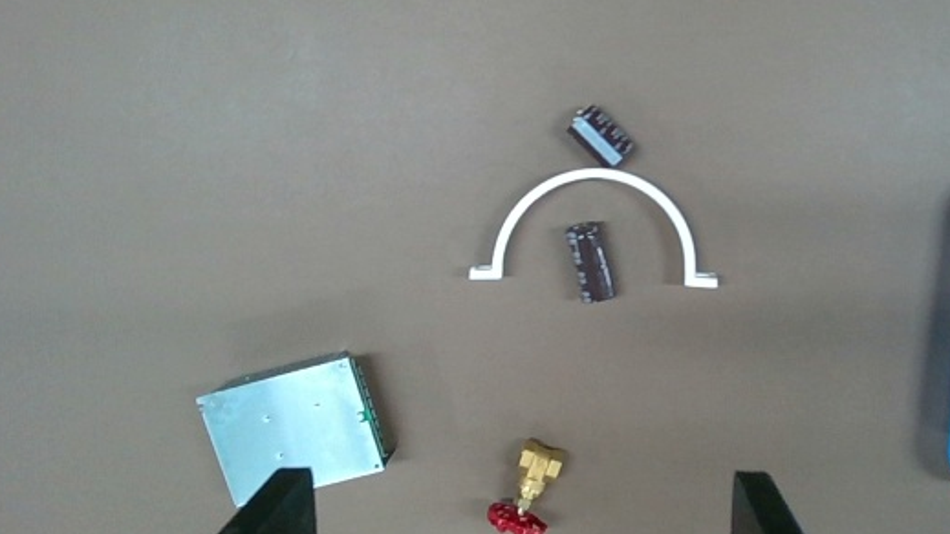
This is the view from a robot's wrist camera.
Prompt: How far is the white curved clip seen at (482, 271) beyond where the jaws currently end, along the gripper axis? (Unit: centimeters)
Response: 40.4

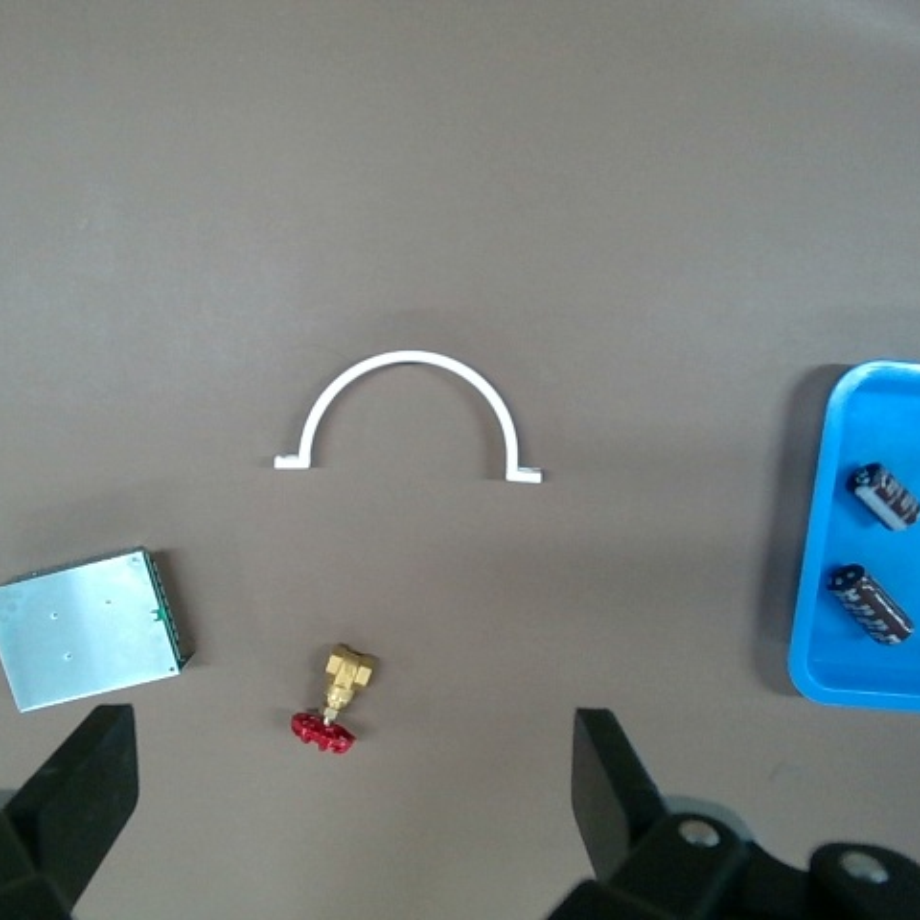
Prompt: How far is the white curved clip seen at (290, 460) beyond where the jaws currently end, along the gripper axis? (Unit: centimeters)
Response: 38.9

